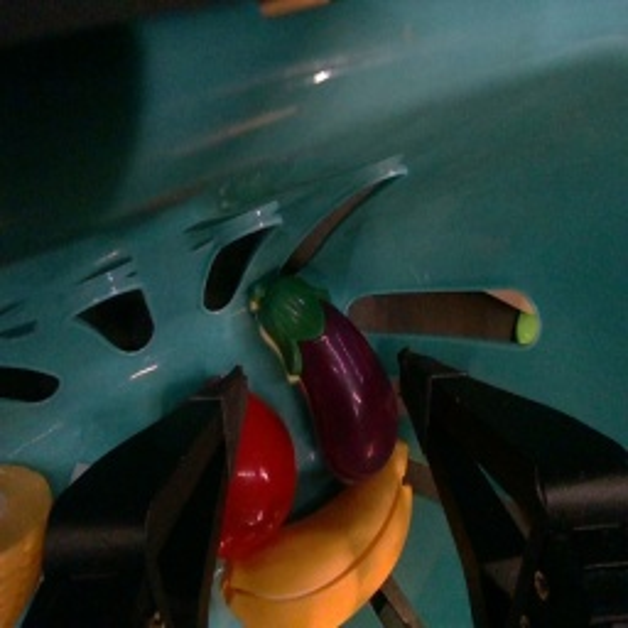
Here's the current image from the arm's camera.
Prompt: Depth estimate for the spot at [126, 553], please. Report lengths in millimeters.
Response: 68 mm

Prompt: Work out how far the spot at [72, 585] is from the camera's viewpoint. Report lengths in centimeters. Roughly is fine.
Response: 7 cm

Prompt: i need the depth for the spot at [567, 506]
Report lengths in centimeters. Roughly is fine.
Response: 7 cm

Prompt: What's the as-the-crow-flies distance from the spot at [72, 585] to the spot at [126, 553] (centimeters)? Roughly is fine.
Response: 1 cm

